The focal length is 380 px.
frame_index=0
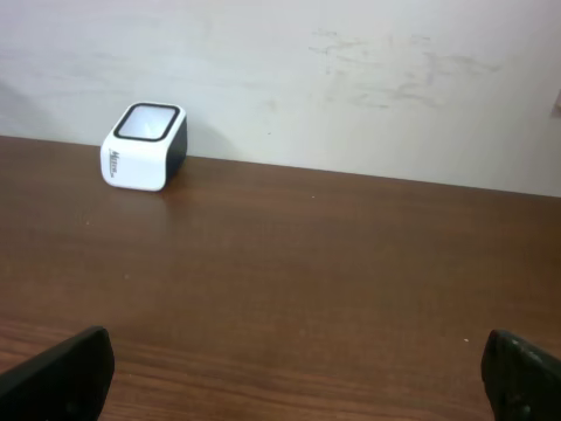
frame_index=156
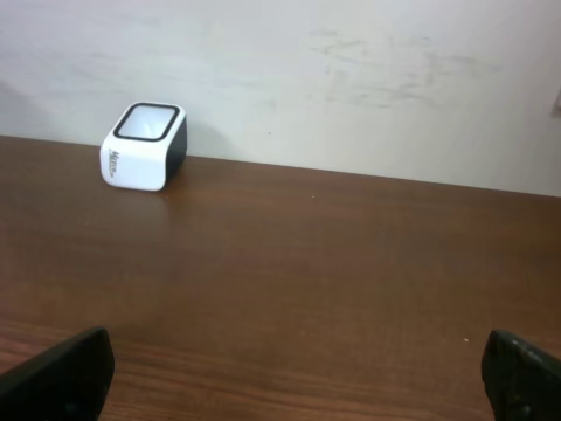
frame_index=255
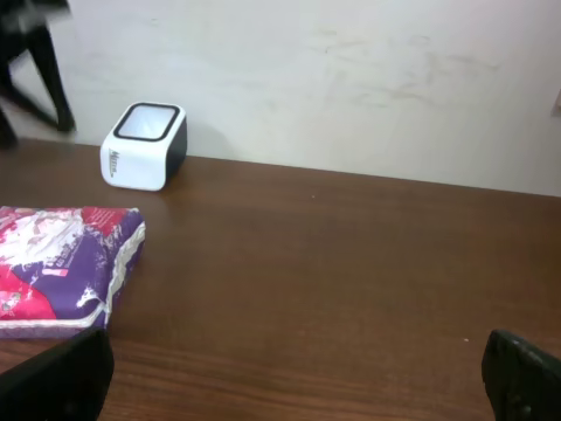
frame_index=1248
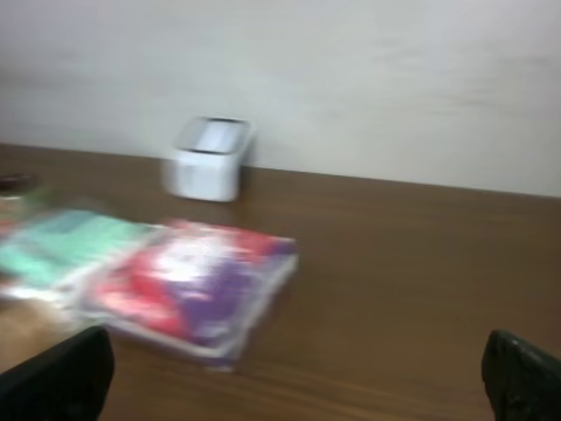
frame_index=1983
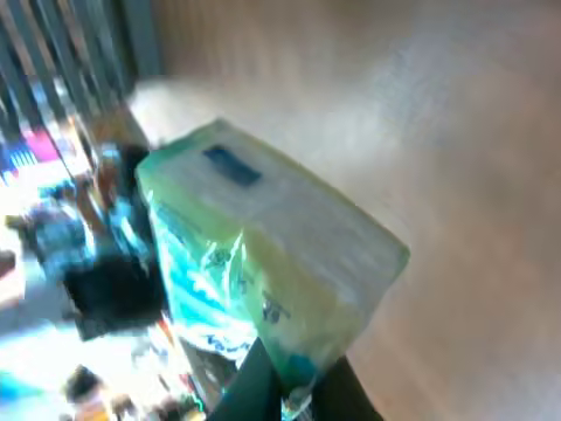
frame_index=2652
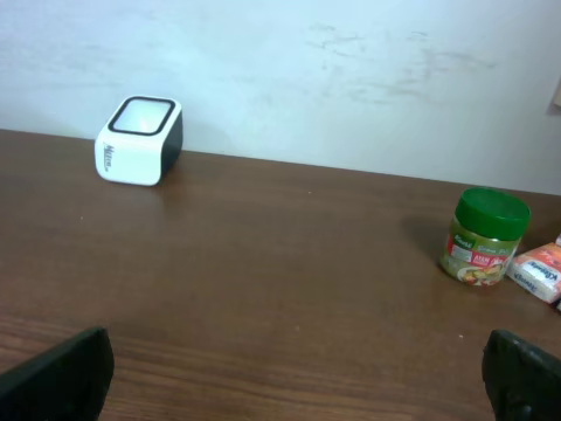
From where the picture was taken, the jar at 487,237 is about 352 millimeters away.
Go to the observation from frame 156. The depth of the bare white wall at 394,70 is 541 millimeters.
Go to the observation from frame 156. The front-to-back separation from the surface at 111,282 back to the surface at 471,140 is 213 millimeters.
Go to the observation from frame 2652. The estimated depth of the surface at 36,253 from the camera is 382 millimeters.
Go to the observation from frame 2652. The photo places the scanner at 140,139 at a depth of 497 millimeters.
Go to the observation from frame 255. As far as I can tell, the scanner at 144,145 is 504 millimeters from the camera.
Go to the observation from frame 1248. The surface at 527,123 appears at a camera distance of 527 millimeters.
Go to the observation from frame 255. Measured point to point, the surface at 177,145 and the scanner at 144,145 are 55 millimeters apart.
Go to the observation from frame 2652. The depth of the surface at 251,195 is 516 millimeters.
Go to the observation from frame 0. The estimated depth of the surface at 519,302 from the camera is 370 millimeters.
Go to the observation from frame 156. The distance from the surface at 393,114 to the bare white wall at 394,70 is 63 millimeters.
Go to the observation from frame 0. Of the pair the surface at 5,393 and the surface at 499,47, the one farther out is the surface at 499,47.
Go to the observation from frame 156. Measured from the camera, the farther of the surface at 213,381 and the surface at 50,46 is the surface at 50,46.
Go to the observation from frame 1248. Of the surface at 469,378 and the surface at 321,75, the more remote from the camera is the surface at 321,75.
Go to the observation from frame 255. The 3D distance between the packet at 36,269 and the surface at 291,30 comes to 434 millimeters.
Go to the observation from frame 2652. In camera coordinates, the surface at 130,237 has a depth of 414 millimeters.
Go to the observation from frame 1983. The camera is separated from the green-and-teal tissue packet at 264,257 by 78 millimeters.
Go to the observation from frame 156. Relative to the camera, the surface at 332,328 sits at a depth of 328 millimeters.
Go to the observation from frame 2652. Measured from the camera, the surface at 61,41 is 576 millimeters away.
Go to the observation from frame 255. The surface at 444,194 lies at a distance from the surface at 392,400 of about 389 millimeters.
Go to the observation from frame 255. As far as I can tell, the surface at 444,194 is 578 millimeters from the camera.
